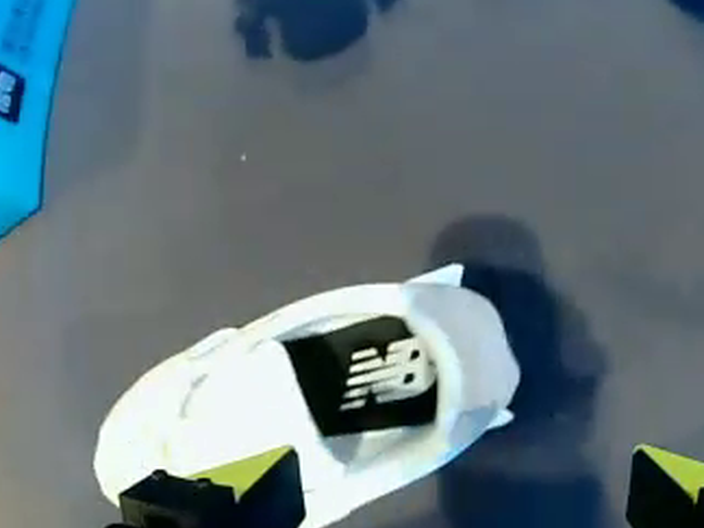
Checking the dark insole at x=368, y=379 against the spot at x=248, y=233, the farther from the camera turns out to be the spot at x=248, y=233.
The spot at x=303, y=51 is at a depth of 32 cm.
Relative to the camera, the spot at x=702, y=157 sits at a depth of 23 cm.
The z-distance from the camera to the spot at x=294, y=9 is 33 cm.
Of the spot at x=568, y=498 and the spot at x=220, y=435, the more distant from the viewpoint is the spot at x=568, y=498.
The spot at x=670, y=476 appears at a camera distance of 7 cm.
